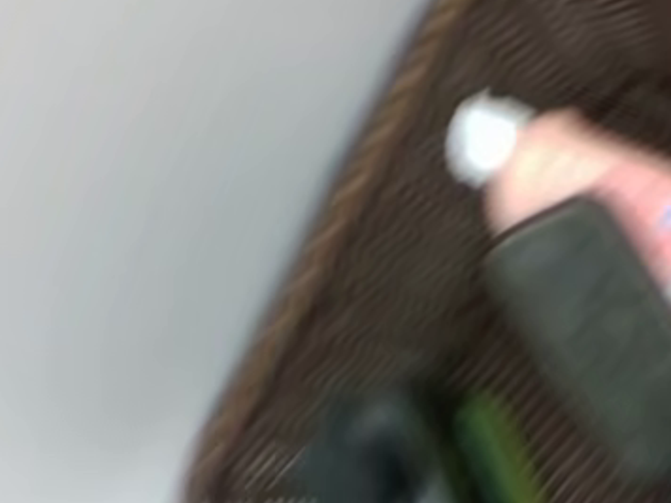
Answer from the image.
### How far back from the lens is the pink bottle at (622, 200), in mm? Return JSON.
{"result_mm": 452}

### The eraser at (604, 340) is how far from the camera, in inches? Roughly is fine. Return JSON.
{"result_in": 18}

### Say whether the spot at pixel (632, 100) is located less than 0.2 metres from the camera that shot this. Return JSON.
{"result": false}

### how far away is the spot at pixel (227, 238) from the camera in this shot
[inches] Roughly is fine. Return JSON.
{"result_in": 18}

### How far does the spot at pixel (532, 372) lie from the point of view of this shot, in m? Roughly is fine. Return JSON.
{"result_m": 0.50}

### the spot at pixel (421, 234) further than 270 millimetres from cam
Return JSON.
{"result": true}

